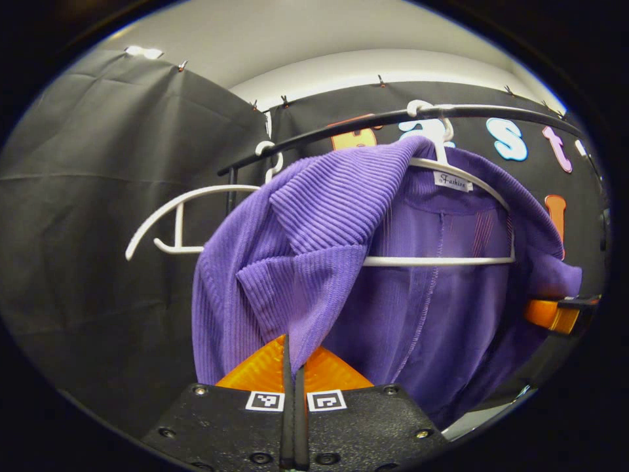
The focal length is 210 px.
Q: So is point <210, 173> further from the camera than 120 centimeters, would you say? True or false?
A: false
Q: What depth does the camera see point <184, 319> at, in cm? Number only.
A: 47.1
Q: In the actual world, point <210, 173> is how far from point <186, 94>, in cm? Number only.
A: 38.9
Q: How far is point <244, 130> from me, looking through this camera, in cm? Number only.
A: 82.1
